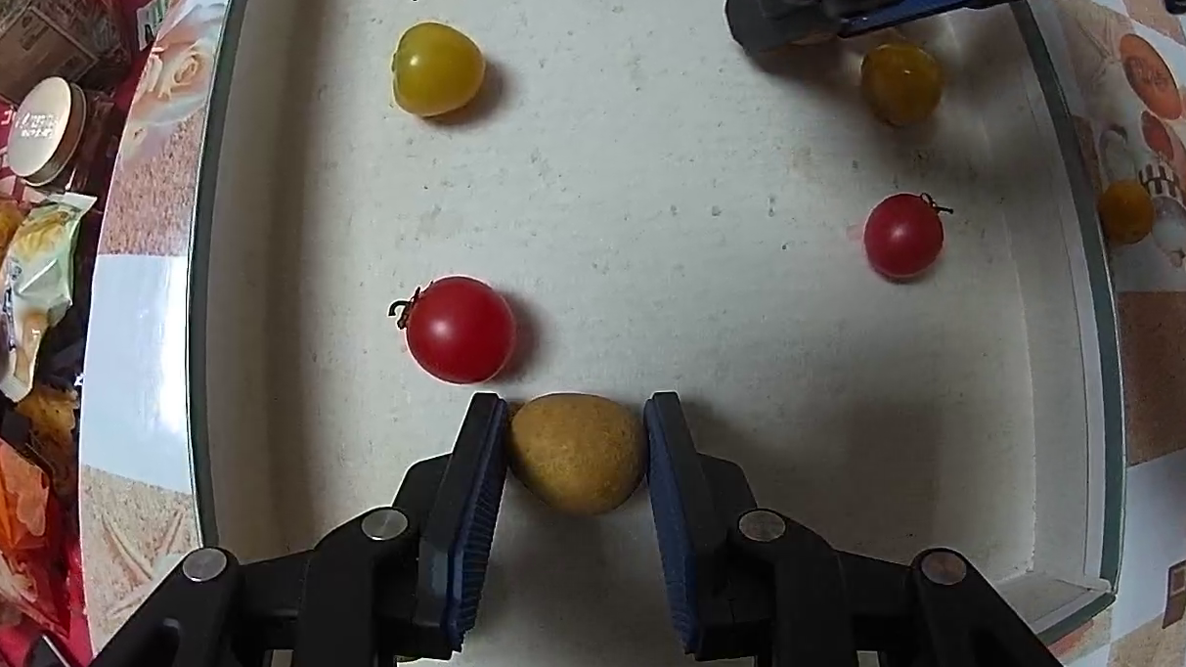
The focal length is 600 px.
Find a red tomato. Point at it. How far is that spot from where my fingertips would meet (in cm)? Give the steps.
Where the fingertips would meet: at (575, 412), depth ≈ 13.1 cm
Red tomato: at (462, 327), depth ≈ 11.4 cm
Forward = object depth − fingertip depth = 11.4 − 13.1 = -1.7 cm
Right of the fingertips ≈ -2.2 cm
Down from the fingertips ≈ -2.1 cm
Total distance = √(forward² + right² + down²) = √((-1.7)² + (-2.2)² + (-2.1)²) = 3.5 cm
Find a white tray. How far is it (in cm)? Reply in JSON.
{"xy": [1071, 330], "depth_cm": 12.0}
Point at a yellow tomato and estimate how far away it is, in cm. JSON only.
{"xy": [899, 83], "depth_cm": 13.3}
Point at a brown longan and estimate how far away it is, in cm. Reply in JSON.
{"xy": [576, 452], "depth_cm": 10.6}
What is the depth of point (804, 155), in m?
0.144
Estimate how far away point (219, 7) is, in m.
0.155
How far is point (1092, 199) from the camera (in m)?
0.114
